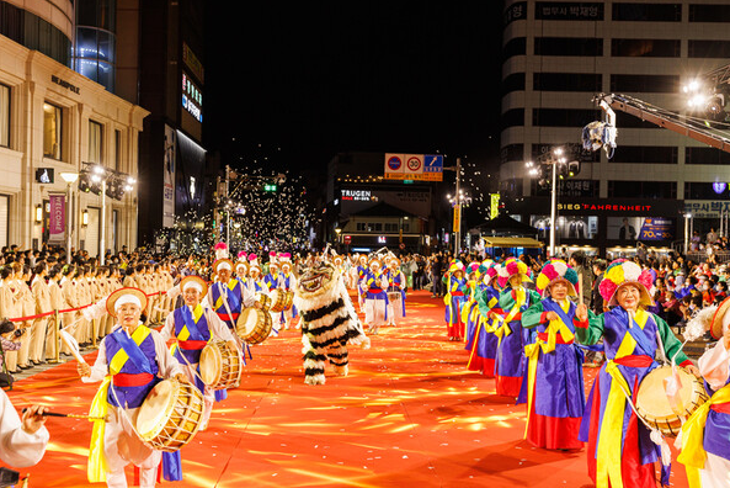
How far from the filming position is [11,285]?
38.3 ft

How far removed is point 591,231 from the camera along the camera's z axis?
1997 inches

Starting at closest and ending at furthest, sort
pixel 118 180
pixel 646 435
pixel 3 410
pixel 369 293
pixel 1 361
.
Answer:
pixel 3 410 < pixel 646 435 < pixel 1 361 < pixel 369 293 < pixel 118 180

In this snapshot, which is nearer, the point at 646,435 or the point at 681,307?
the point at 646,435

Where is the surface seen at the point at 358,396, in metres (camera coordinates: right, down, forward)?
(-0.10, 2.15, 10.14)

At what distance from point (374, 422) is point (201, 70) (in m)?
42.0

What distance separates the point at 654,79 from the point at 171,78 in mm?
35012

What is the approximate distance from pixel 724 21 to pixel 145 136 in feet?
136

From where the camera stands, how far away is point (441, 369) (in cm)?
1288

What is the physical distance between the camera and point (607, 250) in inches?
1822

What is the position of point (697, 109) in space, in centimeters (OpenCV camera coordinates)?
(795, -323, 1778)

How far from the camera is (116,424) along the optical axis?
209 inches

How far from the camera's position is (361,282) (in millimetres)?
20024

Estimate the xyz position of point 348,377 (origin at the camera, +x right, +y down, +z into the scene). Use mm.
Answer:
(-270, 2161, 11586)

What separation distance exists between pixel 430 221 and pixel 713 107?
55017 millimetres

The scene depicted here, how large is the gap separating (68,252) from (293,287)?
5.33 meters

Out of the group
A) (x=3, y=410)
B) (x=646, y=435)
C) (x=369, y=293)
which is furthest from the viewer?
(x=369, y=293)

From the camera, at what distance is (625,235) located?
50.9m

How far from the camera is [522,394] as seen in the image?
9944 mm

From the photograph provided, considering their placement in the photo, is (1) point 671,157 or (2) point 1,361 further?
(1) point 671,157

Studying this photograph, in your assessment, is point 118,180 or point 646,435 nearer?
point 646,435

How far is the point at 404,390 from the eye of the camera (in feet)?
35.1

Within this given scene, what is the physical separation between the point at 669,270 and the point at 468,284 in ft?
33.8
